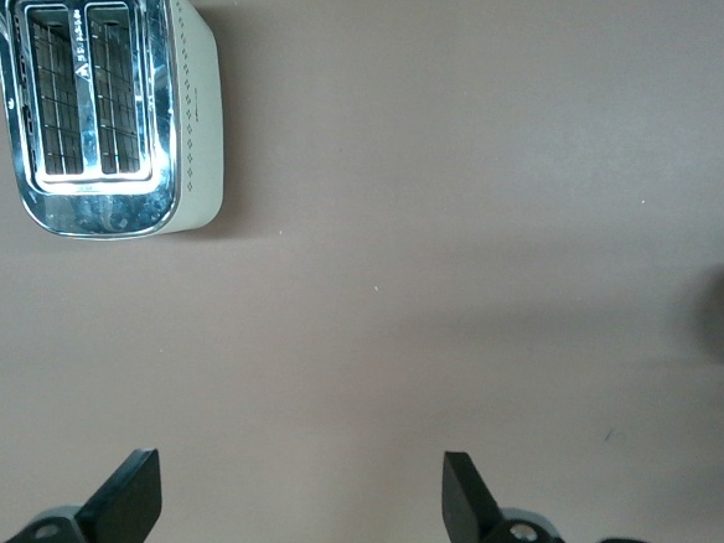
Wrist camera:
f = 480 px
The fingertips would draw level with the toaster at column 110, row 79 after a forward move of 0.296 meters.
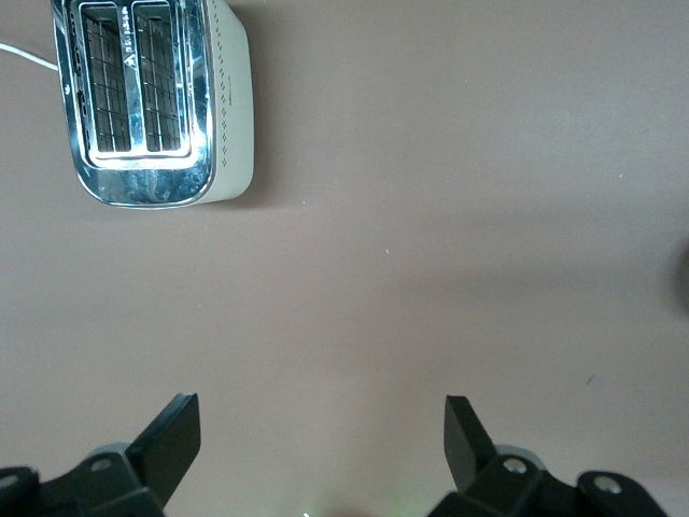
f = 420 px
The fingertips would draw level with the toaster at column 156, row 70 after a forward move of 0.293 meters.
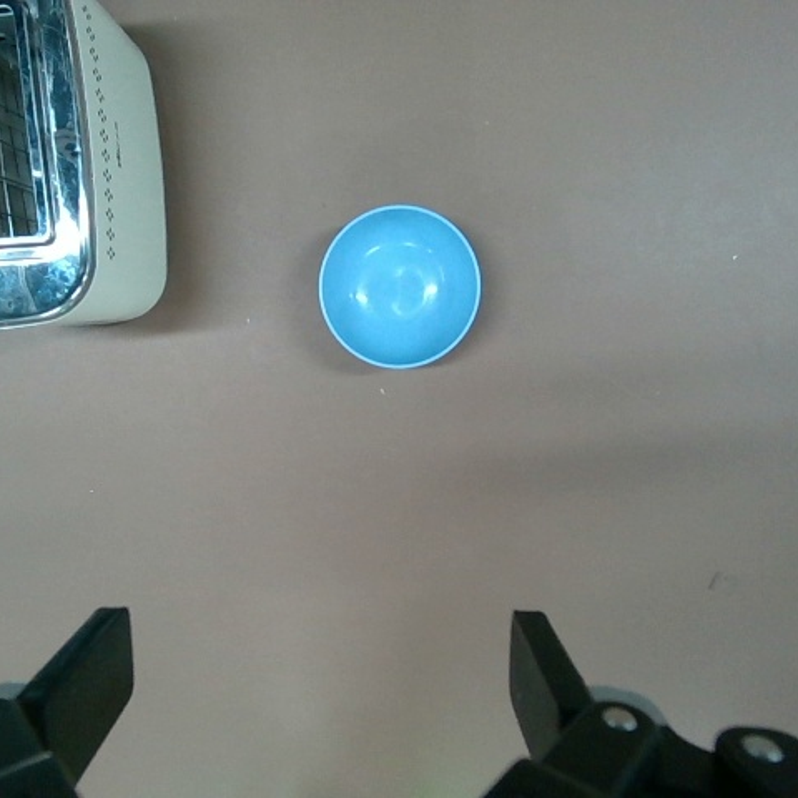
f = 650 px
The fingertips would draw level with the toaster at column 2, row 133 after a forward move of 0.294 meters.
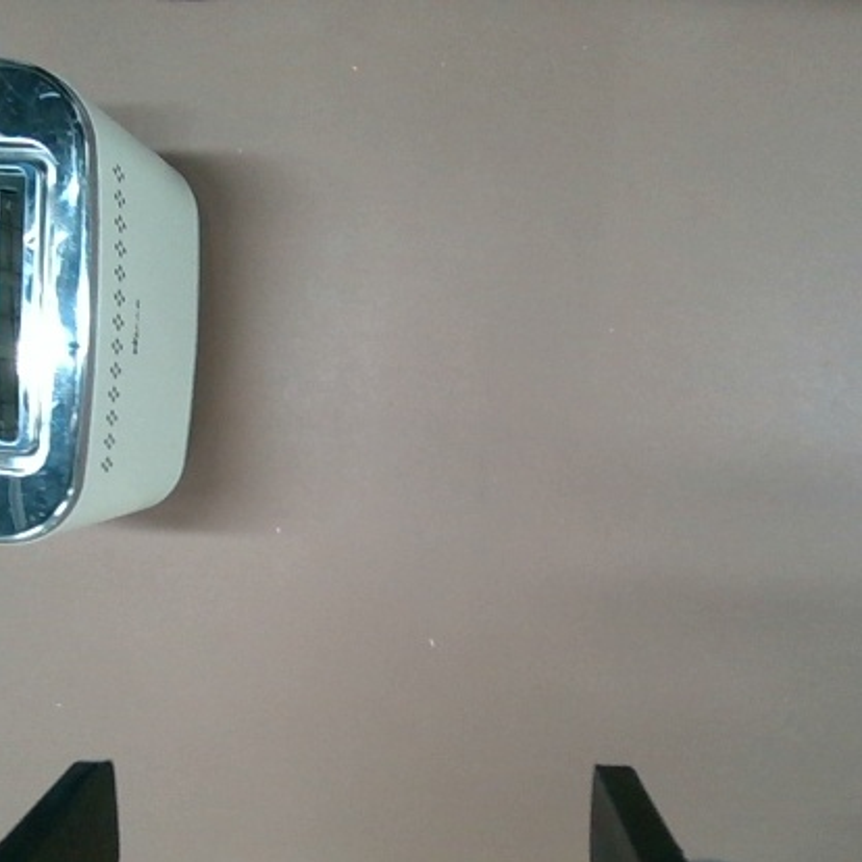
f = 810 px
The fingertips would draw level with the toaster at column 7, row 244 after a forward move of 0.301 meters.
